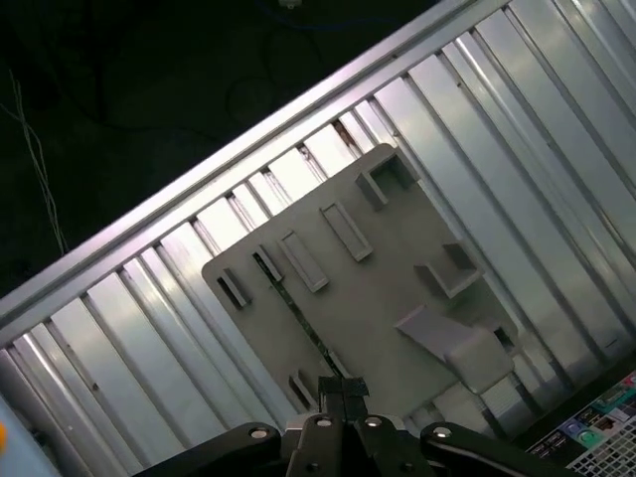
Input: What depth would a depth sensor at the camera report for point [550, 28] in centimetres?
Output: 37.2 cm.
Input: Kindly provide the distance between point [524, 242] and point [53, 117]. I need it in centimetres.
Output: 132.5 cm.
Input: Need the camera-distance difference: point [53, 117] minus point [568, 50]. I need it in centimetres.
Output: 79.3 cm.
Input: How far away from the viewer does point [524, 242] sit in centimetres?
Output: 36.7 cm.
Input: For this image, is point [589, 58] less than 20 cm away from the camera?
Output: No.
